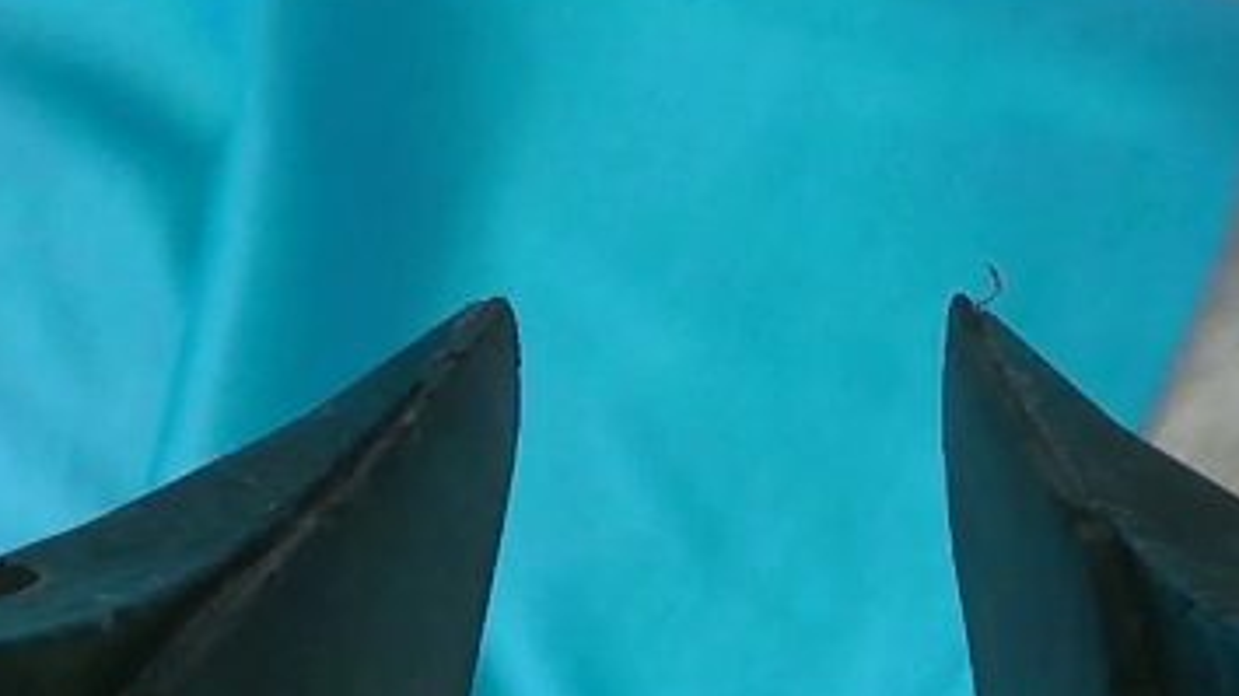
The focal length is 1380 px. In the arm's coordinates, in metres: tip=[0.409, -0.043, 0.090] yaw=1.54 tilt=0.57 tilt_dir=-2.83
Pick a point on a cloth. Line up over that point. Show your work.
Cloth: pixel (103, 71)
Spot straight below the gripper: (843, 130)
Gap right in the picture ≈ -0.130 m
Gap up in the picture ≈ 0.003 m
Picture right, in the arm's axes = (cos(yaw), sin(yaw)) = (cos(1.54), sin(1.54)) = (0.031, 1.000)
Picture up, in the arm's axes = (-sin(yaw), cos(yaw)) = (-1.000, 0.031)
Move = gap right × picture right + gap up × picture up = -0.130 × (0.031, 1.000) + 0.003 × (-1.000, 0.031) = (-0.007, -0.130) m
New position = tip + move = (0.409, -0.043) + (-0.007, -0.130) = (0.402, -0.173) m
Distance to move = √((-0.007)² + (-0.130)²) = 0.130 m
Lined up before moving (within 0.02 m)? 0.130 ≥ 0.02, so no
